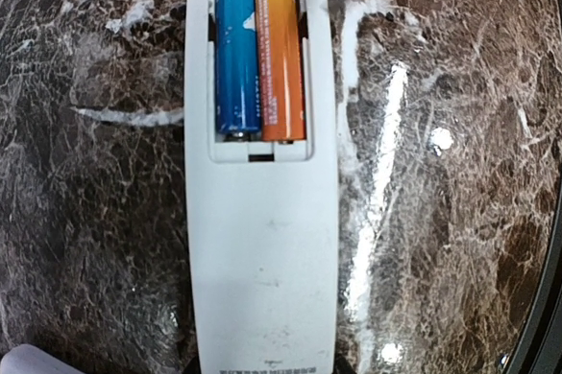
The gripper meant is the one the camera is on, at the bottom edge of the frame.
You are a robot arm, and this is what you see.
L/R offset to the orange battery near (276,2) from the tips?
0.1 cm right
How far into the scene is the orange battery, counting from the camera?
about 6.9 cm
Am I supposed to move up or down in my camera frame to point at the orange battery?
up
